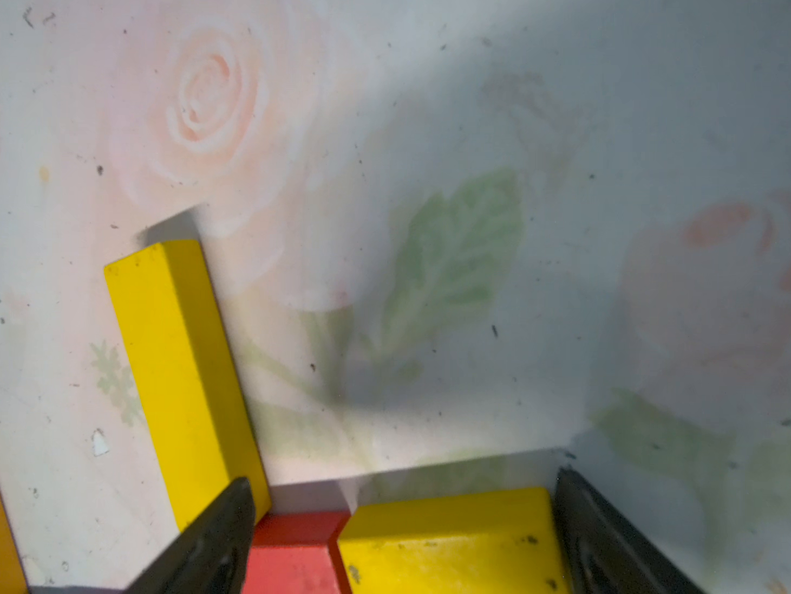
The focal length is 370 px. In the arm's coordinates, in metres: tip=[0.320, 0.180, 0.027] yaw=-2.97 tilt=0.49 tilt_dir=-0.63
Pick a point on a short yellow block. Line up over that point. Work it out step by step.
Short yellow block: at (443, 535)
Spot straight below the gripper: (411, 453)
Offset right in the picture ~ 0.014 m
Offset up in the picture ~ -0.009 m
Picture right, in the arm's axes = (cos(yaw), sin(yaw)) = (cos(-2.97), sin(-2.97)) = (-0.985, -0.171)
Picture up, in the arm's axes = (-sin(yaw), cos(yaw)) = (0.171, -0.985)
Move = offset right * picture right + offset up * picture up = 0.014 * (-0.985, -0.171) + (-0.009) * (0.171, -0.985) = (-0.015, 0.006) m
Target = tip + move = (0.320, 0.180) + (-0.015, 0.006) = (0.305, 0.186) m
Length of the move = sqrt((-0.015)**2 + 0.006**2) = 0.016 m
Lined up before the move (within 0.02 m)? 0.016 < 0.02, so yes
